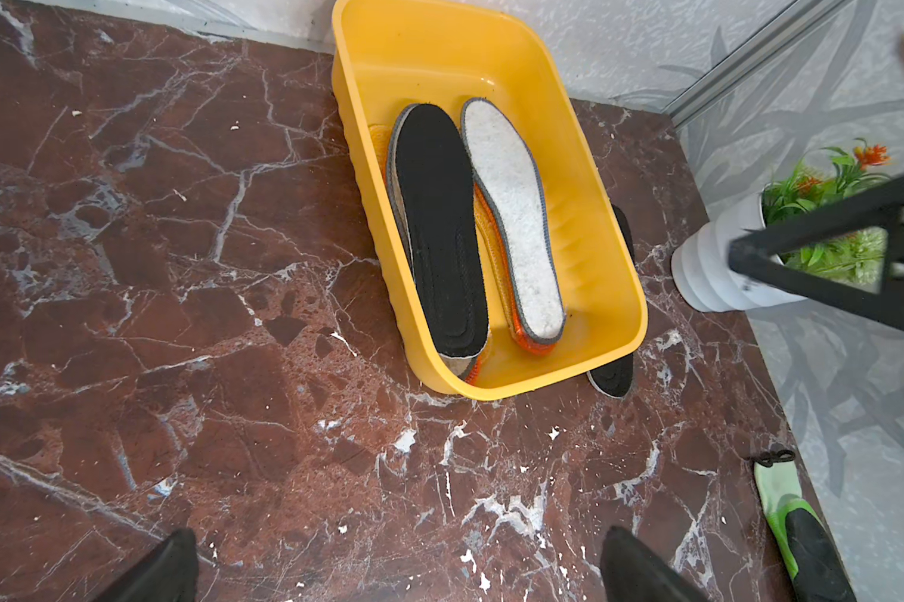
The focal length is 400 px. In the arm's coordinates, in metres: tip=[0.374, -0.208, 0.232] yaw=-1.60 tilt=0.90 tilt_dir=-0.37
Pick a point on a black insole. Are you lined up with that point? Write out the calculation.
Black insole: pixel (430, 162)
Going straight down, the gripper lands at: (280, 505)
Gap right in the picture ≈ 0.100 m
Gap up in the picture ≈ 0.276 m
Picture right, in the arm's axes = (cos(yaw), sin(yaw)) = (cos(-1.60), sin(-1.60)) = (-0.029, -1.000)
Picture up, in the arm's axes = (-sin(yaw), cos(yaw)) = (1.000, -0.029)
Move = gap right * picture right + gap up * picture up = 0.100 * (-0.029, -1.000) + 0.276 * (1.000, -0.029) = (0.273, -0.108) m
New position = tip + move = (0.374, -0.208) + (0.273, -0.108) = (0.647, -0.316) m
Length of the move = sqrt(0.273^2 + (-0.108)^2) = 0.294 m
Lined up (within 0.02 m)? 0.294 >= 0.02, so no
